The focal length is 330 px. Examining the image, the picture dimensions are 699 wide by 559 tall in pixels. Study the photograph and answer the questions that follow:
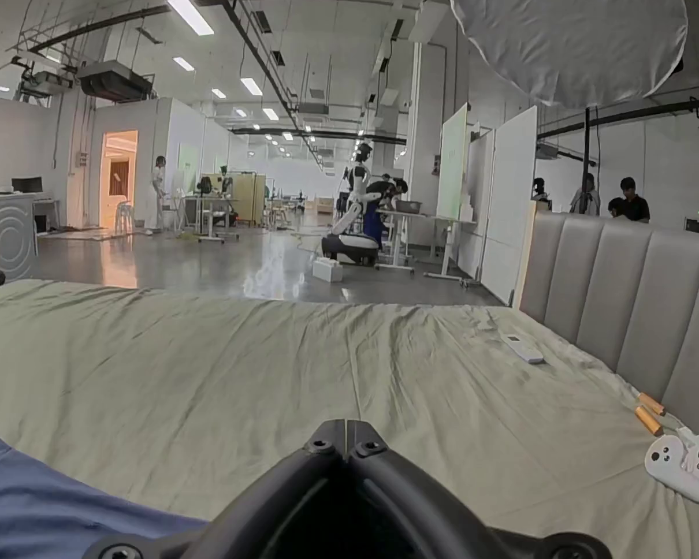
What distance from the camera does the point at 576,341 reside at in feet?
2.401

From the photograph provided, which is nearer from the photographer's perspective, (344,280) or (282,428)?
(282,428)

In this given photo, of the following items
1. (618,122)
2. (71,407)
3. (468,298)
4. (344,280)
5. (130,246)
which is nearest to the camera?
(71,407)

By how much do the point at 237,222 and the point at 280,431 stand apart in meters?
7.153

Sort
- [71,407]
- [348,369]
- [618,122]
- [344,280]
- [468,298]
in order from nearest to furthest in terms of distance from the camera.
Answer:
[71,407] < [348,369] < [468,298] < [344,280] < [618,122]

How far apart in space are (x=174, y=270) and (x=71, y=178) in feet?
16.175

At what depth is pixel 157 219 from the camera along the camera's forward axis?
6138 mm

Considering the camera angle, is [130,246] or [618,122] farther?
[618,122]

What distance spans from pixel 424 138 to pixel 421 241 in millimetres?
1930

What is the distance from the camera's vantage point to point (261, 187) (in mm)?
6919

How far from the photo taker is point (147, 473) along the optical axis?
290 mm

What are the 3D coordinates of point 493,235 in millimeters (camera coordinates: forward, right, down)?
(3152, 1482, -451)

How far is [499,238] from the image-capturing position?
9.820 feet

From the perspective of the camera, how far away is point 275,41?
241.01 inches

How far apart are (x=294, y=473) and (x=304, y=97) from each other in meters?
8.724

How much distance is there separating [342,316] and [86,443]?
68.3 cm

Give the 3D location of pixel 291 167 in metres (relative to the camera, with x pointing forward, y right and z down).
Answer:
(7.138, -1.321, -2.565)

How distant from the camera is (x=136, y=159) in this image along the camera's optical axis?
5980mm

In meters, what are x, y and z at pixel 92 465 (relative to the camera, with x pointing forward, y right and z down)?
(0.272, -0.309, 0.222)

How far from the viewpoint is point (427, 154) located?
5577 millimetres

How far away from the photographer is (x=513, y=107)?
238.68 inches

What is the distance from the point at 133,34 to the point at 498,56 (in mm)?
7767
